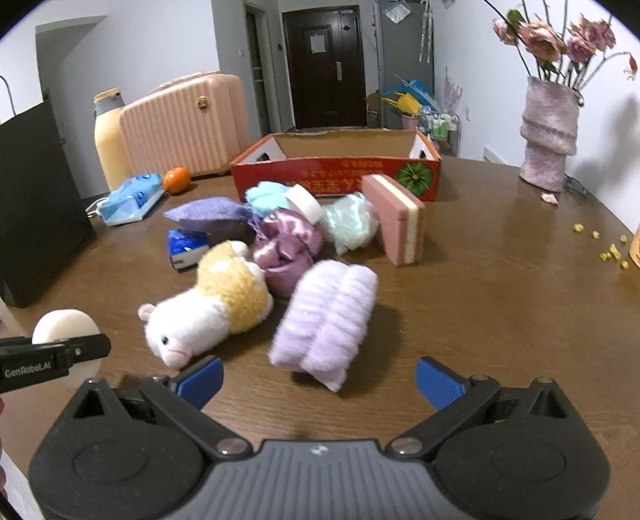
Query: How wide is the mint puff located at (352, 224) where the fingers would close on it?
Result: 2.3 inches
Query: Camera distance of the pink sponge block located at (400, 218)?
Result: 11.1 inches
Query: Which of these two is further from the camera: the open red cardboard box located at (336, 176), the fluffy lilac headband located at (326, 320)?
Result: The open red cardboard box
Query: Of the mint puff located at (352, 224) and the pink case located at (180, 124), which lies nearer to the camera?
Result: The mint puff
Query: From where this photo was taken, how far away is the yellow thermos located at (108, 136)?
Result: 22.2 inches
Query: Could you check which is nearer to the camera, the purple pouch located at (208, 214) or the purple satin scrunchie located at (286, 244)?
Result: The purple satin scrunchie
